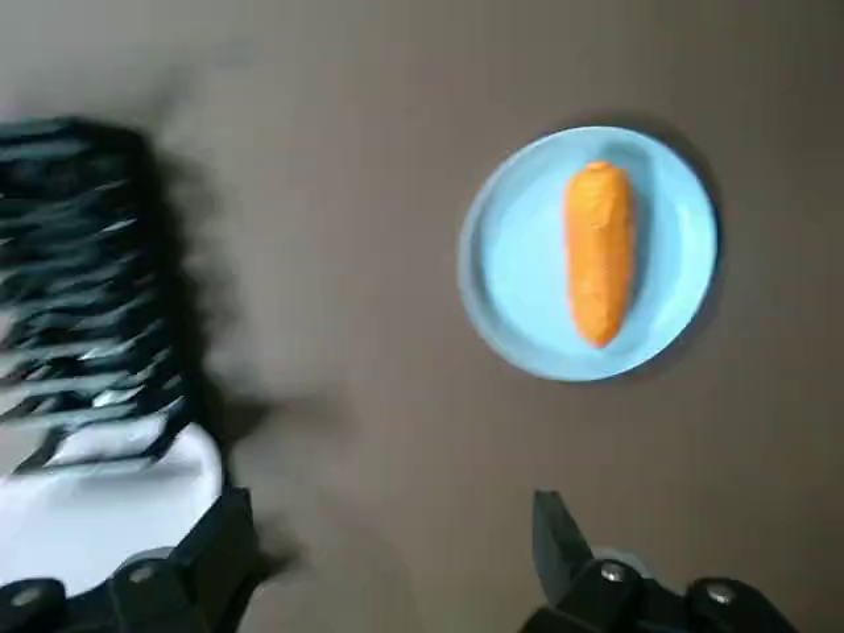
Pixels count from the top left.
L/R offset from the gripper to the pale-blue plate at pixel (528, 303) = right 8.8 centimeters
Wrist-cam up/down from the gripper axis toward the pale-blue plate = up
